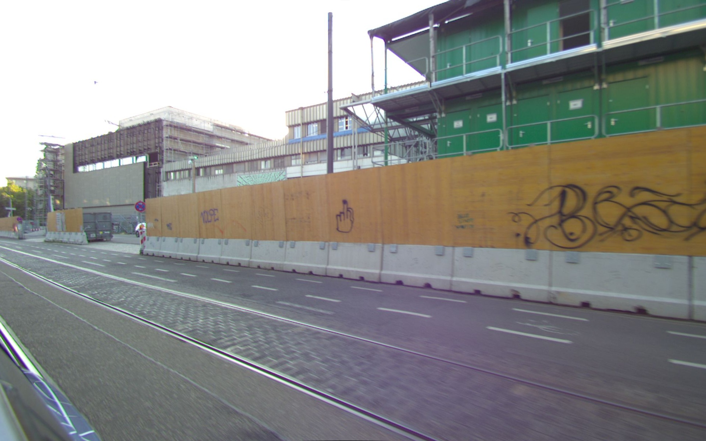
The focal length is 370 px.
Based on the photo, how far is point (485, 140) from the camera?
41.8ft

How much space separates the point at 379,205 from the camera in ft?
31.9

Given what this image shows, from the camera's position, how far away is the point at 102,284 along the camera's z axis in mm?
9891

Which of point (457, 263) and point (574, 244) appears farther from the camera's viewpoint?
point (457, 263)

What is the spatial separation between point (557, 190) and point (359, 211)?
4856mm

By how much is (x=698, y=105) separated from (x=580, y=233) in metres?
6.48

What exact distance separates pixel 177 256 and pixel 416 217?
12.9 meters

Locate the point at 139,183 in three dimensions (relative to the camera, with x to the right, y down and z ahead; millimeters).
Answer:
(-37500, -6175, 66133)

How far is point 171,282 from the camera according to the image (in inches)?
403

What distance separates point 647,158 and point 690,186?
0.70 metres

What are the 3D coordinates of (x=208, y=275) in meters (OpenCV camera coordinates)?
(-4.40, 1.73, 11.59)

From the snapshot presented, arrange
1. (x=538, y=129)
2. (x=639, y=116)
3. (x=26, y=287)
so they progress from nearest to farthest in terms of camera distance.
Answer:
(x=26, y=287)
(x=639, y=116)
(x=538, y=129)

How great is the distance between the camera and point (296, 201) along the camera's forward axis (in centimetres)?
1191

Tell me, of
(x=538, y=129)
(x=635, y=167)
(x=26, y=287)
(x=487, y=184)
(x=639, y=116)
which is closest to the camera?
(x=635, y=167)

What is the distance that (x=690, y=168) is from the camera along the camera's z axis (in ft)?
19.1

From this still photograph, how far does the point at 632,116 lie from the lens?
34.1ft

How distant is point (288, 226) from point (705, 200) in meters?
9.98

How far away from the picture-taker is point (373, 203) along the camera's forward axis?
9840 mm

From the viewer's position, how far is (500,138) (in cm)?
1245

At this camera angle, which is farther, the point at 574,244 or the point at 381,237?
the point at 381,237

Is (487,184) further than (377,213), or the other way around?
(377,213)

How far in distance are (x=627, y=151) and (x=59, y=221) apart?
43653 millimetres

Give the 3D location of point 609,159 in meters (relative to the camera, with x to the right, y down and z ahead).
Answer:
(4.63, -1.03, 6.48)
